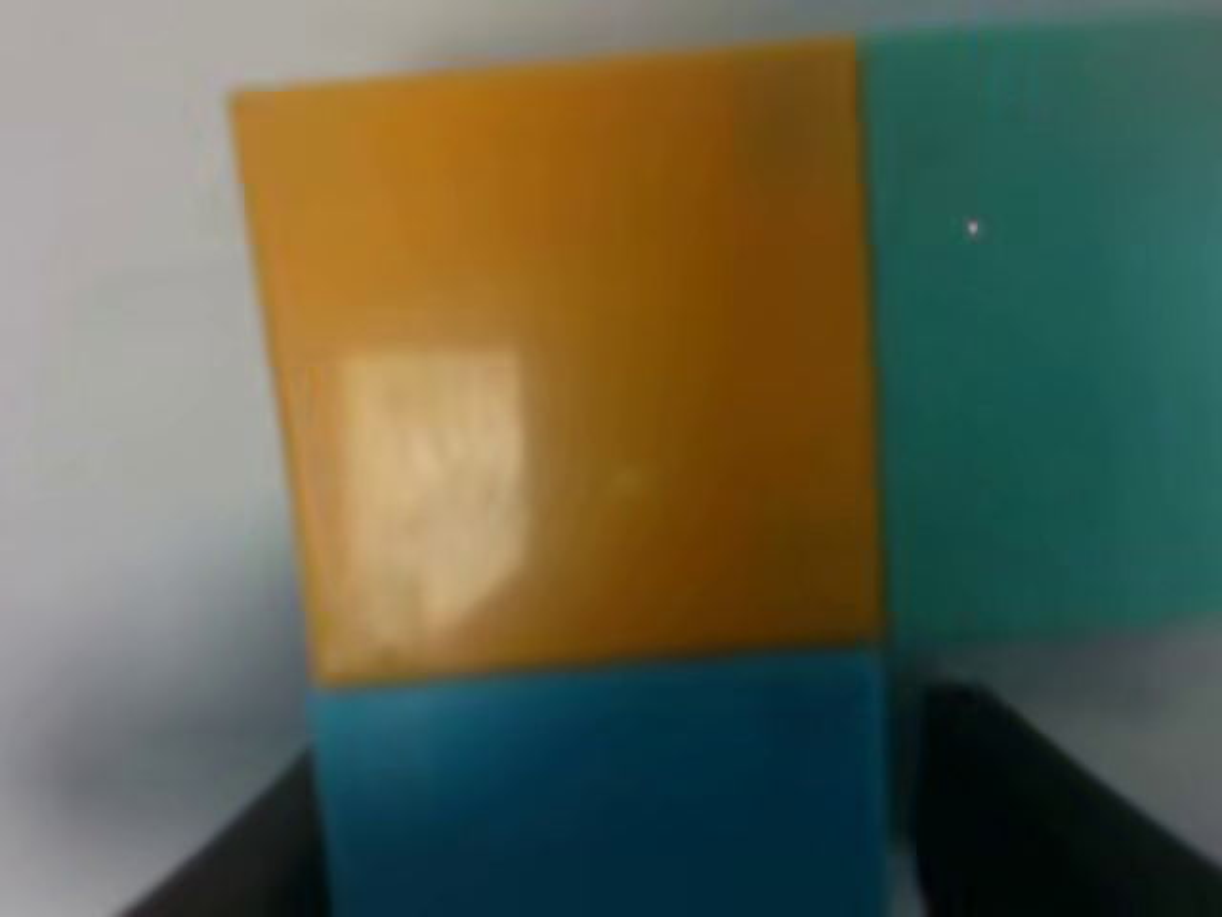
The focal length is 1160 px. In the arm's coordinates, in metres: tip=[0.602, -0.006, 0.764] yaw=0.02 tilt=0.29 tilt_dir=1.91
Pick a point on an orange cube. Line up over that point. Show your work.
Orange cube: at (573, 342)
Spot straight below the gripper: (638, 749)
Error right in the picture ~ -0.004 m
Error up in the picture ~ 0.042 m
Picture right, in the arm's axes = (cos(yaw), sin(yaw)) = (cos(0.02), sin(0.02)) = (1.000, 0.020)
Picture up, in the arm's axes = (-sin(yaw), cos(yaw)) = (-0.020, 1.000)
Move = error right * picture right + error up * picture up = -0.004 * (1.000, 0.020) + 0.042 * (-0.020, 1.000) = (-0.005, 0.042) m
Goal = tip + move = (0.602, -0.006) + (-0.005, 0.042) = (0.597, 0.036) m
Distance to move = sqrt((-0.005)**2 + 0.042**2) = 0.042 m
Already lined up (within 0.02 m)? 0.042 >= 0.02, so no
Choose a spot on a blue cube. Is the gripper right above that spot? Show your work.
Blue cube: at (602, 784)
Spot straight below the gripper: (638, 749)
Error right in the picture ~ -0.002 m
Error up in the picture ~ 0.007 m, ignoring height (the point only appears below the landing spot because of the viewpoint)
Picture right, in the arm's axes = (cos(yaw), sin(yaw)) = (cos(0.02), sin(0.02)) = (1.000, 0.020)
Picture up, in the arm's axes = (-sin(yaw), cos(yaw)) = (-0.020, 1.000)
Move = error right * picture right + error up * picture up = -0.002 * (1.000, 0.020) + 0.007 * (-0.020, 1.000) = (-0.002, 0.007) m
Goal = tip + move = (0.602, -0.006) + (-0.002, 0.007) = (0.600, 0.001) m
Distance to move = sqrt((-0.002)**2 + 0.007**2) = 0.007 m
Lined up (within 0.02 m)? 0.007 < 0.02, so yes
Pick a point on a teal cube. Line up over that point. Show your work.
Teal cube: at (1041, 325)
Spot straight below the gripper: (638, 749)
Error right in the picture ~ 0.032 m
Error up in the picture ~ 0.043 m
Picture right, in the arm's axes = (cos(yaw), sin(yaw)) = (cos(0.02), sin(0.02)) = (1.000, 0.020)
Picture up, in the arm's axes = (-sin(yaw), cos(yaw)) = (-0.020, 1.000)
Move = error right * picture right + error up * picture up = 0.032 * (1.000, 0.020) + 0.043 * (-0.020, 1.000) = (0.031, 0.044) m
Goal = tip + move = (0.602, -0.006) + (0.031, 0.044) = (0.633, 0.038) m
Distance to move = sqrt(0.031**2 + 0.044**2) = 0.054 m
Already lined up (within 0.02 m)? 0.054 >= 0.02, so no
